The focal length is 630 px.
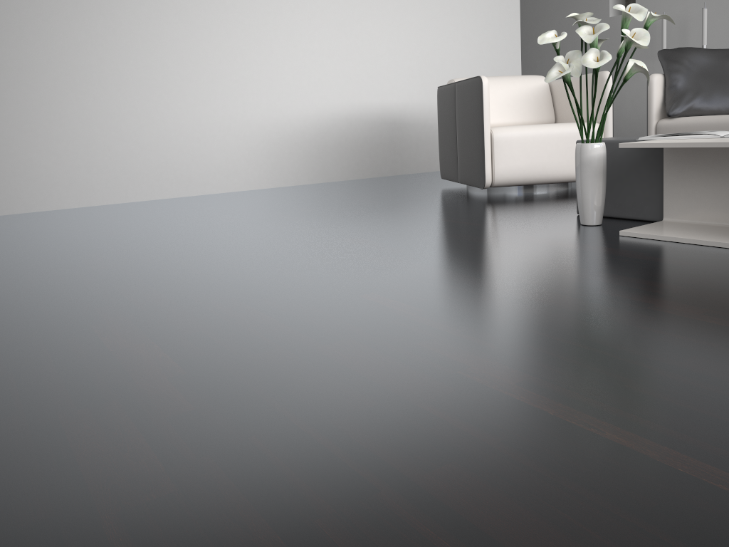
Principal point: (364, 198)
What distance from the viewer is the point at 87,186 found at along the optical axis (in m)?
4.01

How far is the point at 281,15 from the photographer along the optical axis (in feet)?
15.4

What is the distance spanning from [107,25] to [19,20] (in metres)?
0.49

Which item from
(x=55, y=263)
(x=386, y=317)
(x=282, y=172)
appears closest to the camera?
(x=386, y=317)

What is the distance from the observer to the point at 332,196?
391 centimetres

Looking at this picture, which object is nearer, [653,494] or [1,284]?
[653,494]

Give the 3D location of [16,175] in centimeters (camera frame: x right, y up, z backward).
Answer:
(-210, 14, -379)

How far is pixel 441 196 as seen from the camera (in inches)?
142

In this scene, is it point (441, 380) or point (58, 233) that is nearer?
point (441, 380)

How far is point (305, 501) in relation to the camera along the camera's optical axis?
69cm

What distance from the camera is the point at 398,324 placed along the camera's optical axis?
1.30 metres

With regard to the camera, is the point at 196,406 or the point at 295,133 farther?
the point at 295,133

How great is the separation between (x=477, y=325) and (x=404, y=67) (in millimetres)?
4298

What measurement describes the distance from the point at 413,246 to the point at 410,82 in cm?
346

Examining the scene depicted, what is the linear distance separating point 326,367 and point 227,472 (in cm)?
34

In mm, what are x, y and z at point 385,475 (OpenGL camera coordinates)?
(25, -325, -736)

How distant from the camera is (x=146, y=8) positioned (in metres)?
4.14

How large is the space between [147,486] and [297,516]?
0.20m

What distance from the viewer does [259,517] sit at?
26.3 inches

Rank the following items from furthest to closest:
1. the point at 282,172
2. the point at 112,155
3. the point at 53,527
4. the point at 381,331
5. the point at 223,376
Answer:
the point at 282,172, the point at 112,155, the point at 381,331, the point at 223,376, the point at 53,527

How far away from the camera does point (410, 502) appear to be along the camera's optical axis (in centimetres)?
68

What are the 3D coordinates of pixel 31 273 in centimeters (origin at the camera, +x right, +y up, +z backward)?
(-107, -24, -201)

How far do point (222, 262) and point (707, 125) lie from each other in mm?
2998
